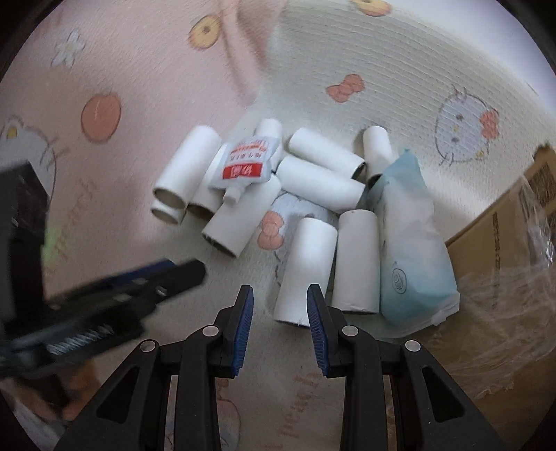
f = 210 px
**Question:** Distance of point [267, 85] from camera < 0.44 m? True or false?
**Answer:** True.

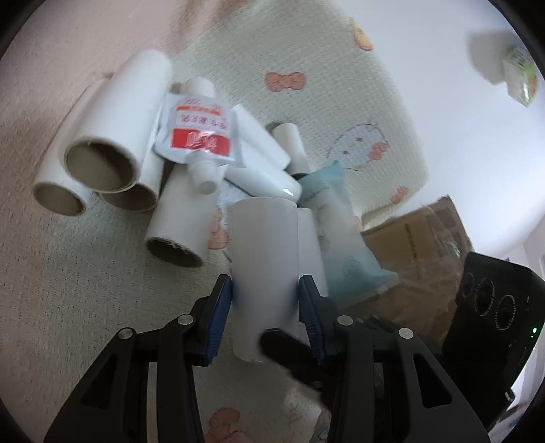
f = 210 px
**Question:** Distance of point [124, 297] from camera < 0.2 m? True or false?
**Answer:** True.

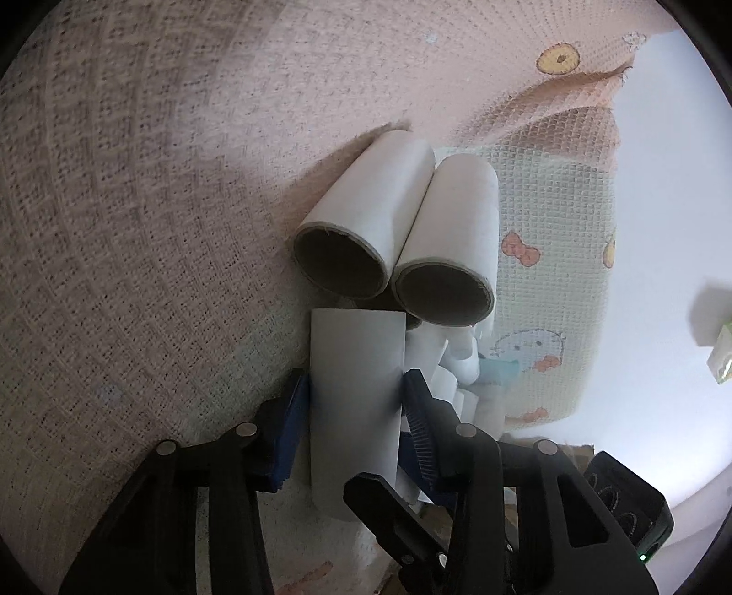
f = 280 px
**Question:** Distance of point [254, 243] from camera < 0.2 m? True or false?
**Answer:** True.

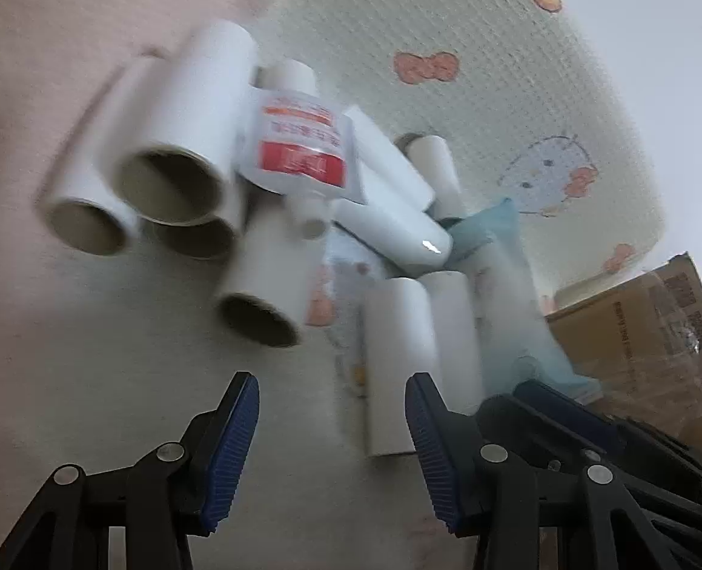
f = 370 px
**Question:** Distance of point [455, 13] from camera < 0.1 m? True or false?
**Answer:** False.

